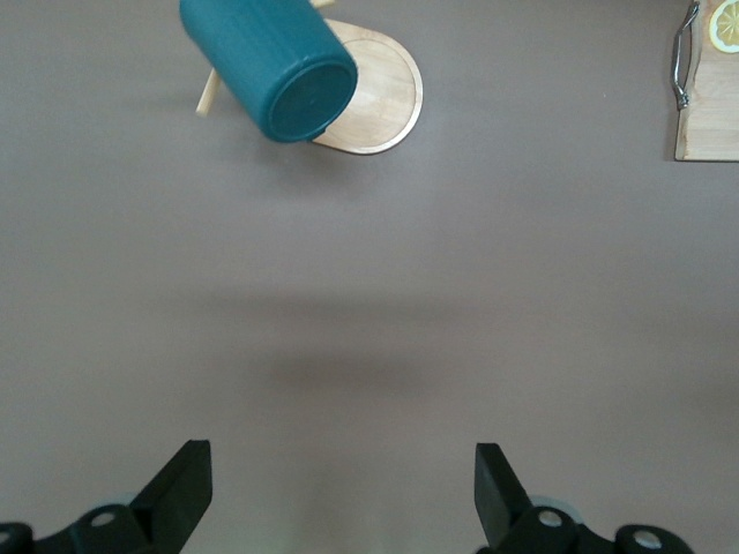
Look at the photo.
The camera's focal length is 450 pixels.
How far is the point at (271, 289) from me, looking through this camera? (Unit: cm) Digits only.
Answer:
56.2
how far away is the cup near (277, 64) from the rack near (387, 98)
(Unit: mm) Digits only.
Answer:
283
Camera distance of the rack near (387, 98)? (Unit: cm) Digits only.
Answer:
51.9
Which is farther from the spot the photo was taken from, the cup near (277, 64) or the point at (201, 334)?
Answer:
point at (201, 334)
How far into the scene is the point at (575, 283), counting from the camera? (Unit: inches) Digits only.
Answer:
22.8
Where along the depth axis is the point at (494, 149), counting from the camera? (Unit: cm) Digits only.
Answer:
54.4
